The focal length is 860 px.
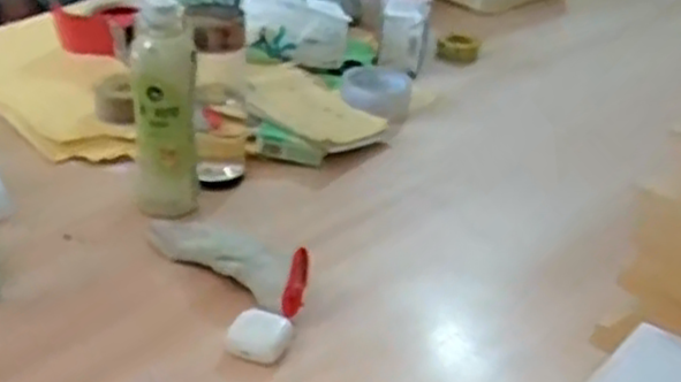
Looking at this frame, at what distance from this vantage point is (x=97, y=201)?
885mm

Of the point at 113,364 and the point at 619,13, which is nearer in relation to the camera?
the point at 113,364

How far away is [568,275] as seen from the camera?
2.192 feet

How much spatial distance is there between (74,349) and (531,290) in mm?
366

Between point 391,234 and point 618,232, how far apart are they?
0.239m

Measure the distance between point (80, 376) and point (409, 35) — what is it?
2.448 ft

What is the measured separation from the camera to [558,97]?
1583mm

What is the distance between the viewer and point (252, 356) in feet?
2.247

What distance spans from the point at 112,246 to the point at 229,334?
186 millimetres

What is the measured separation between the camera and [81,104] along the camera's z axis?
3.491ft

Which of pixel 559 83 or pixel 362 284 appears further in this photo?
pixel 559 83

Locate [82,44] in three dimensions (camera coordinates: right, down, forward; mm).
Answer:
(-346, -197, 1165)

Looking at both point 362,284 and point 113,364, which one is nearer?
point 113,364

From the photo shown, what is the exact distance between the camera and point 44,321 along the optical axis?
708 millimetres

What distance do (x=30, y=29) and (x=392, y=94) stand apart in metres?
0.514

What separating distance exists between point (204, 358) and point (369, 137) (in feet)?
1.299

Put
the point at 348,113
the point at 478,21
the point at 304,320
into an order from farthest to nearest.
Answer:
the point at 478,21
the point at 348,113
the point at 304,320

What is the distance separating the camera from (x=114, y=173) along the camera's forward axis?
931mm

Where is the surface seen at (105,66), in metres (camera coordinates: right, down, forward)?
(-0.305, -0.162, 1.127)

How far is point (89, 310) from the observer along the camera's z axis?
28.52 inches

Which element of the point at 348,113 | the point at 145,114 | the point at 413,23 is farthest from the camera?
the point at 413,23

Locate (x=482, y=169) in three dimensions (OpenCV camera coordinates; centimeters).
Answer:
(14.8, -2.2, 90.3)

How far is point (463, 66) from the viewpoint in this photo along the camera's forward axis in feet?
4.384
